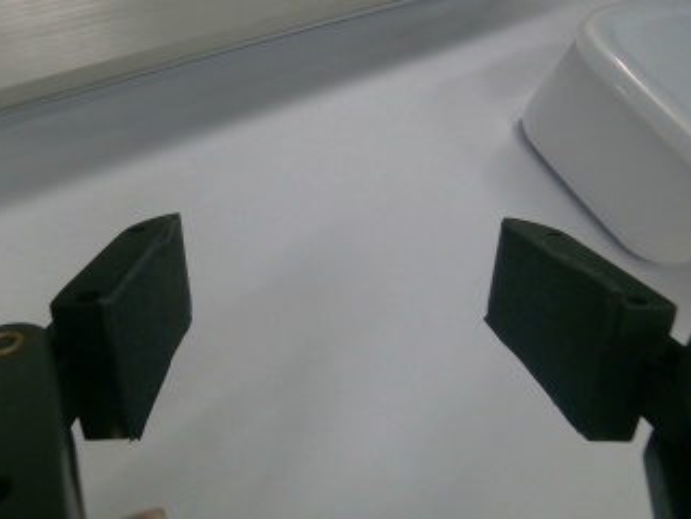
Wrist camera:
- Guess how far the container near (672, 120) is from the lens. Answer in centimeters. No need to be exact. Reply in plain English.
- Along the camera's viewing axis, the container near (672, 120) is 20 centimeters out.
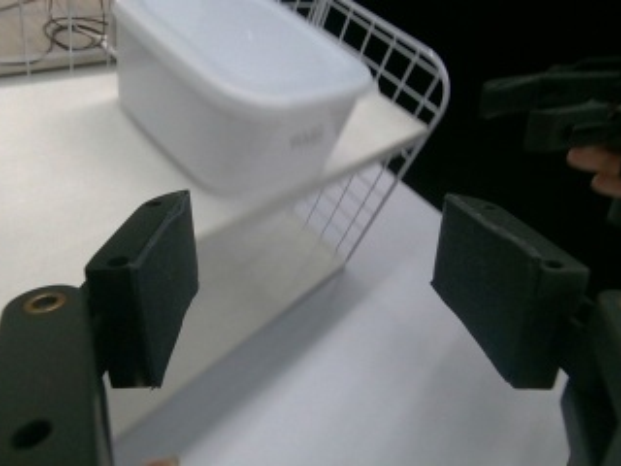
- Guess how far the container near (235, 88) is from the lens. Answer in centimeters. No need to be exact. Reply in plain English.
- Along the camera's viewing axis, the container near (235, 88) is 19 centimeters out.
